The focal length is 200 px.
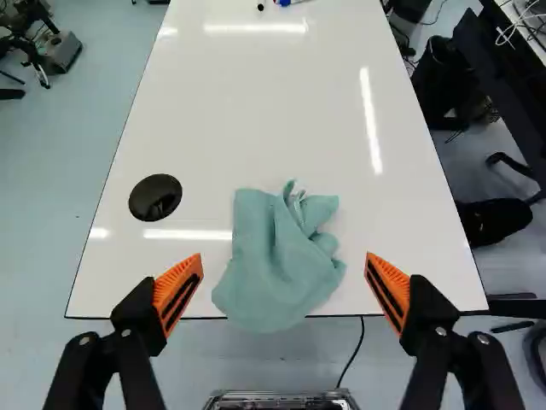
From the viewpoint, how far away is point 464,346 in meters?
0.100

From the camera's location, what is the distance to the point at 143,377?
3.29 inches

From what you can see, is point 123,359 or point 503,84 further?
point 503,84

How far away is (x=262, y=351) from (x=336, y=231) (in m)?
0.871

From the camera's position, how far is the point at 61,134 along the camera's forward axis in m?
1.396

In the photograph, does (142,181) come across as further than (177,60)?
No

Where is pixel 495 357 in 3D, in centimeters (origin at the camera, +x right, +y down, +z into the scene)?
(9.8, 6.6, 8.9)

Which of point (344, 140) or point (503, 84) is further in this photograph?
point (503, 84)

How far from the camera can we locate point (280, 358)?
0.909m

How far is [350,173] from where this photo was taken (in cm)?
35.6

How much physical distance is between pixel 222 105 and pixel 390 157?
13.57 inches

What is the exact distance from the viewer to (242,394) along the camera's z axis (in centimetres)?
83.2

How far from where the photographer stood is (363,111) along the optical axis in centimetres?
41.0

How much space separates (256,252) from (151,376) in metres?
0.182

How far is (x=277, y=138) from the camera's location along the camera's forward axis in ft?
1.265

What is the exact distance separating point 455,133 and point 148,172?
1.788 m

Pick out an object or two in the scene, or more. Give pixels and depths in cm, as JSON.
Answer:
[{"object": "round black disc", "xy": [154, 197], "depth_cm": 34.0}, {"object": "green towel", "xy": [281, 260], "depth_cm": 26.1}]

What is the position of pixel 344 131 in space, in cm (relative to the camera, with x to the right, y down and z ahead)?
(12.1, -15.6, 39.1)
